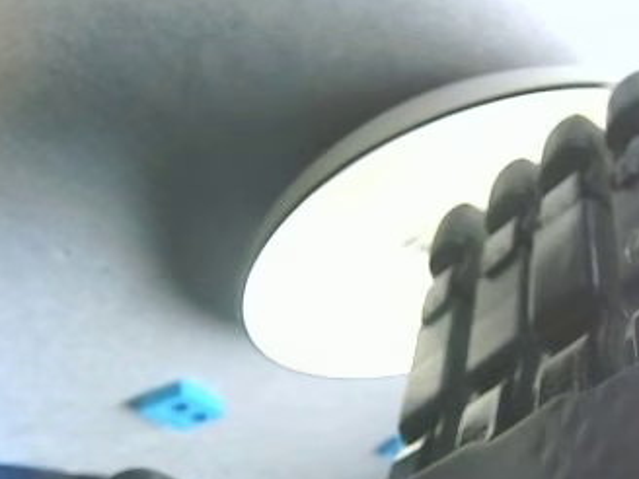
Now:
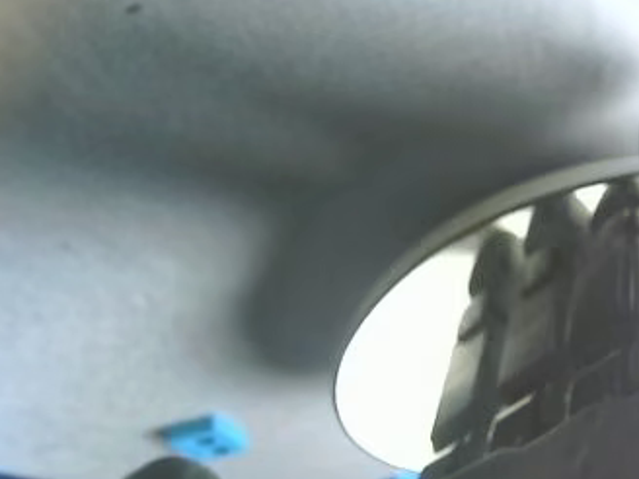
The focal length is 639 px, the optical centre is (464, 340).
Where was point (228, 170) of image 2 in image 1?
[101, 96]
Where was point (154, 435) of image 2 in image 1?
[126, 406]
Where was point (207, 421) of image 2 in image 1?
[176, 387]
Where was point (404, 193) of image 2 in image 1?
[296, 105]
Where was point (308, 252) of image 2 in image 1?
[216, 183]
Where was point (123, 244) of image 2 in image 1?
[20, 192]
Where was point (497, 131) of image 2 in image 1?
[376, 23]
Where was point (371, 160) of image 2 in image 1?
[249, 70]
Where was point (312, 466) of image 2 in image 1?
[304, 428]
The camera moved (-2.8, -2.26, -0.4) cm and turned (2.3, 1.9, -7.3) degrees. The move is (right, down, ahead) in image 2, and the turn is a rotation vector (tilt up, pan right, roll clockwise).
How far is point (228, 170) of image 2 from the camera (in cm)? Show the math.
Same point in image 1: (101, 96)
Lens distortion: small
Corrected for the turn = (101, 96) rotated by (-2.3, -1.9, 7.3) degrees = (111, 75)
Shift in x = 111 - 228 = -117 px
Pixels from centre = 111 - 464 = -353 px
Depth = (focal length * move right - pixels from centre * move ahead) / shift = (639 * (-2.8) - (-353) * (-0.4)) / (-117) = (-1789.2 - 141.2) / (-117) = -1930.4 / (-117) = 16.5 cm
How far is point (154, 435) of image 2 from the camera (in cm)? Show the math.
Same point in image 1: (126, 406)
Lens distortion: small
Corrected for the turn = (126, 406) rotated by (-2.3, -1.9, 7.3) degrees = (90, 388)
Shift in x = 90 - 154 = -64 px
Pixels from centre = 90 - 464 = -374 px
Depth = (focal length * move right - pixels from centre * move ahead) / shift = (639 * (-2.8) - (-374) * (-0.4)) / (-64) = (-1789.2 - 149.6) / (-64) = -1938.8 / (-64) = 30.3 cm
